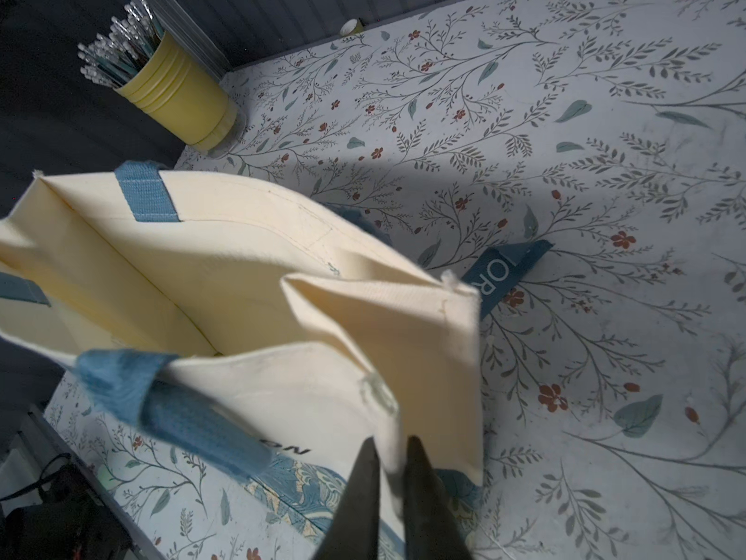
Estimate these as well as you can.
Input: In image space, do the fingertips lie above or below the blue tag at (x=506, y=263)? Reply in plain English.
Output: In the image, the fingertips are below the blue tag at (x=506, y=263).
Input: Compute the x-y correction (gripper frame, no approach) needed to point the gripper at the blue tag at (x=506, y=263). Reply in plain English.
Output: Shift 9.6 centimeters to the right and 2.6 centimeters down.
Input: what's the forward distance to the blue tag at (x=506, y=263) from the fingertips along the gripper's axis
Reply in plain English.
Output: About 18.8 centimeters, forward only.
